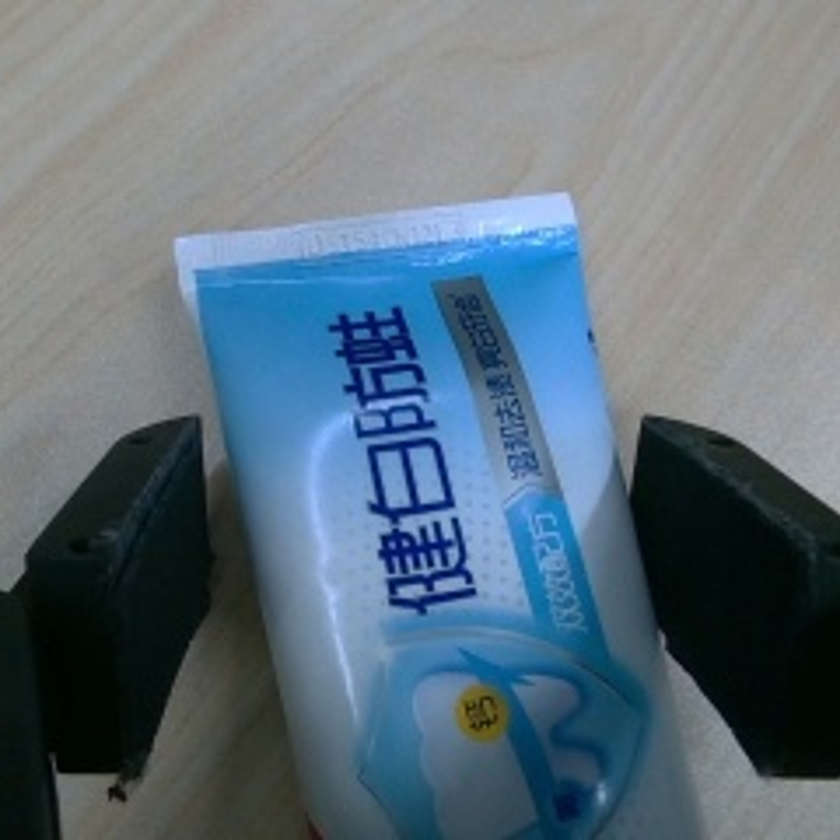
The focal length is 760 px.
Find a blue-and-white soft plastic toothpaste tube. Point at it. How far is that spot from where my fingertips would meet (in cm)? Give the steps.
Where the fingertips would meet: at (422, 463), depth ≈ 11.2 cm
Blue-and-white soft plastic toothpaste tube: at (397, 323), depth ≈ 10.0 cm
Ahead = object depth − fingertip depth = 10.0 − 11.2 = -1.2 cm
Right of the fingertips ≈ -0.5 cm
Down from the fingertips ≈ -1.9 cm
Straight-line distance = √(ahead² + right² + down²) = √((-1.2)² + (-0.5)² + (-1.9)²) = 2.3 cm
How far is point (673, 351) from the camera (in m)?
0.12
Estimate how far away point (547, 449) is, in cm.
9.4
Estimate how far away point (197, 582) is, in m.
0.09
